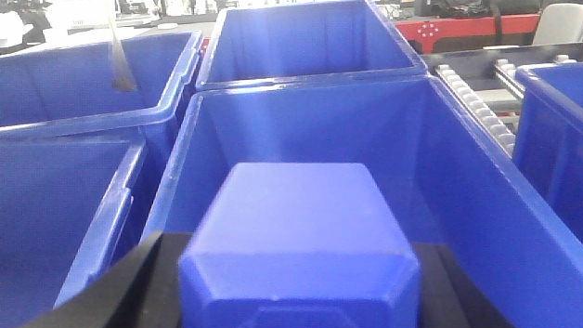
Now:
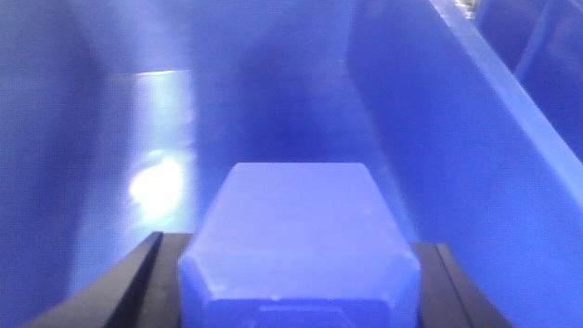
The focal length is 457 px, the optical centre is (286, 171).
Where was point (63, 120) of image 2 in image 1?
hidden
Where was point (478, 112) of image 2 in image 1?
[502, 211]
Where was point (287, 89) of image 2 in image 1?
hidden
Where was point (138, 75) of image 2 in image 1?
hidden
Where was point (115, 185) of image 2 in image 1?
hidden
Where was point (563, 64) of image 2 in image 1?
[581, 179]
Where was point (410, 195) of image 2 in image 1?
hidden
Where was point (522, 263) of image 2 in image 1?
[538, 315]
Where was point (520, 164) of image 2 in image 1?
[528, 243]
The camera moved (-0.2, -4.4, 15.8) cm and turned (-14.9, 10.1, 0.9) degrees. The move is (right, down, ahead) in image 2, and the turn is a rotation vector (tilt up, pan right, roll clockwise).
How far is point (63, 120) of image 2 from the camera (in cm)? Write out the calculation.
Match in image 1: hidden, so can't triangulate
Estimated depth ≈ 43.2 cm
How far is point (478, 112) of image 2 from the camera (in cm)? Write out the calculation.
Match in image 1: (502, 211)
Lens distortion: small
Corrected for the turn = (502, 211) rotated by (14.9, -10.1, -0.9) degrees = (411, 90)
Parallax in x = 411 - 478 = -67 px
Pixels from centre = 411 - 286 = 125 px
Depth = (focal length · move right - pixels from centre · move ahead) / parallax = (457 · (-0.2) - 125 · 15.8) / (-67) = (-91.4 - 1975) / (-67) = -2066.4 / (-67) = 30.8 cm
